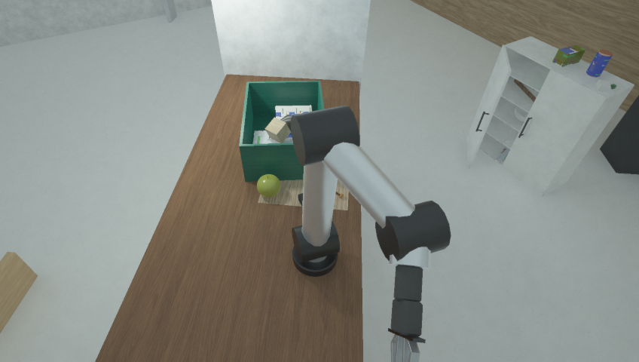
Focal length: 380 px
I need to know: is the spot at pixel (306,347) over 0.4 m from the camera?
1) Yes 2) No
1
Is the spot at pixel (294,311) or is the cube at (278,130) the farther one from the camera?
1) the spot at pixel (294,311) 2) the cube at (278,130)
2
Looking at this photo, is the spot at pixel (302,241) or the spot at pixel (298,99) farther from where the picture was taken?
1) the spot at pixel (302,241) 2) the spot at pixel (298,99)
2
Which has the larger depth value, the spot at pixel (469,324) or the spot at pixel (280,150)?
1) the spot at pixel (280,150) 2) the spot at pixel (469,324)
2
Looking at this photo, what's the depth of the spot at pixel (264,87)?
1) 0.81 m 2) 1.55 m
2
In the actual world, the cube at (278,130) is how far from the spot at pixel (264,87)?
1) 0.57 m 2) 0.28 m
2
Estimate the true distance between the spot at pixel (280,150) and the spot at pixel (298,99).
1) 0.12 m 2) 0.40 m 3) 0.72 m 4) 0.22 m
2
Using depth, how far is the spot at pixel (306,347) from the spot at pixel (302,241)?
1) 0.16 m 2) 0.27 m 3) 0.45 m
2
